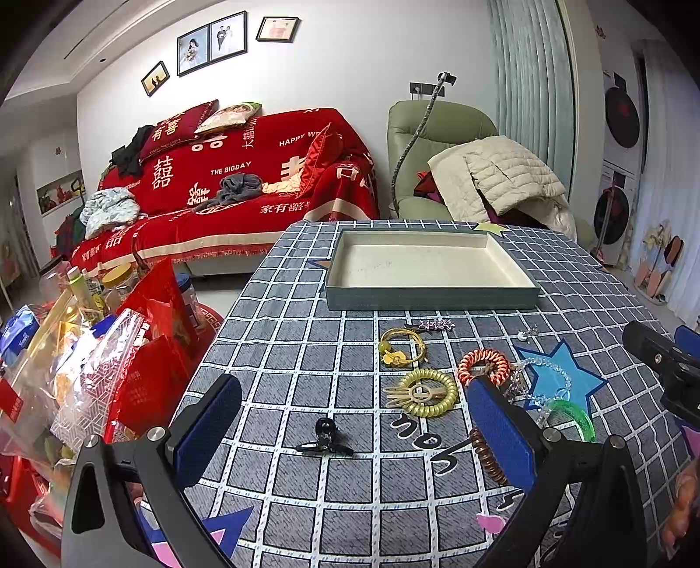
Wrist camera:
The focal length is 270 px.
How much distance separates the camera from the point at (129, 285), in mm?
539
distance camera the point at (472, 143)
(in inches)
35.3
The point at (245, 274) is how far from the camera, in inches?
60.6
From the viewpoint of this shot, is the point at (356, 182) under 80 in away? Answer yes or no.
Yes
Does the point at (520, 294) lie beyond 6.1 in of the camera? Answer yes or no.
Yes
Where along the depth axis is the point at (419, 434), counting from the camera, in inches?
7.7
